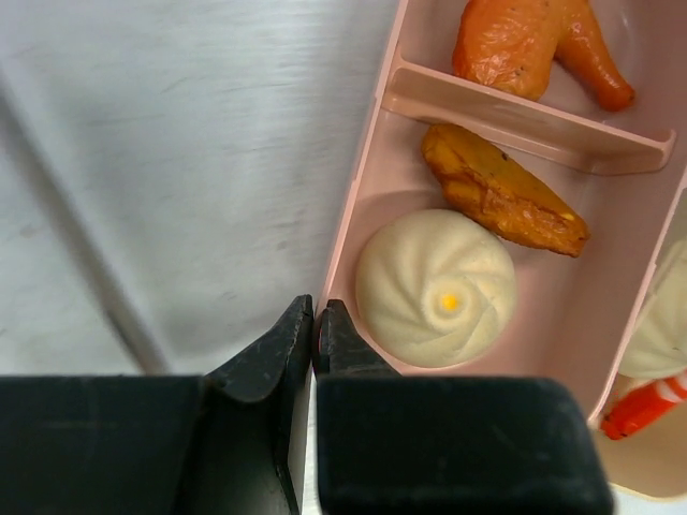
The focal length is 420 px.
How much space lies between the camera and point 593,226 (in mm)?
157

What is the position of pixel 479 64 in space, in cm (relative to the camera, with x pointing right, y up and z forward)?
(4.7, 6.4, 13.6)

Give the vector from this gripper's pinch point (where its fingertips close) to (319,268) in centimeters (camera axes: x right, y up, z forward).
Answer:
(-0.2, 1.4, 3.2)

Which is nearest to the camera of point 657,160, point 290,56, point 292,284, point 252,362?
point 252,362

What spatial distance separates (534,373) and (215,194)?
145 mm

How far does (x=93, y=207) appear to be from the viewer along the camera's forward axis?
15.8 centimetres

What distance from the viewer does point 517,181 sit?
142 mm

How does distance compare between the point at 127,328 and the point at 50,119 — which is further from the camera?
the point at 127,328

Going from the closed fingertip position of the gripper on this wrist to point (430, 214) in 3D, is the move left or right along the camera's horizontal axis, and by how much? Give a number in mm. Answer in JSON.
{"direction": "right", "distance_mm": 38}

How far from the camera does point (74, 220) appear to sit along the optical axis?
158 millimetres

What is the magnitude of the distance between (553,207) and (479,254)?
0.100ft

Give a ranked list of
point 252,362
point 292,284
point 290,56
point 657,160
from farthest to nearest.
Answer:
1. point 292,284
2. point 290,56
3. point 657,160
4. point 252,362

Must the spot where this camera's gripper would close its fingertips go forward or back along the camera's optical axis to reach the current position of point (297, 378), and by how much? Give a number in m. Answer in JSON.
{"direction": "back", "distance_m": 0.051}

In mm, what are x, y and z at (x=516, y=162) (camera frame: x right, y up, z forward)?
(63, 34, 145)

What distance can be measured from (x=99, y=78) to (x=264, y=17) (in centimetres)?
6.3

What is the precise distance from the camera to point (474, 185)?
14.3 centimetres

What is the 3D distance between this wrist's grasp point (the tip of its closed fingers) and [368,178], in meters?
0.05

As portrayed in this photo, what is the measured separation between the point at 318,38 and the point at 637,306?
0.14 meters

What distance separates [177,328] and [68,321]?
0.138 ft

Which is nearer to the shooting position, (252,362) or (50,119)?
(252,362)

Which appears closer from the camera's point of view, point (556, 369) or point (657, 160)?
point (657, 160)

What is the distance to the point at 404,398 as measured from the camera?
0.03 m

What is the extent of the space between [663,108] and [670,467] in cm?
18.2

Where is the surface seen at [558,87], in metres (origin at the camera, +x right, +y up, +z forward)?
(0.085, 0.066, 0.158)

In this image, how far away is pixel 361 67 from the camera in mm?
162

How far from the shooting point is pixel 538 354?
0.17 meters

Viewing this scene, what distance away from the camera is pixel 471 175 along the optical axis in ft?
0.46
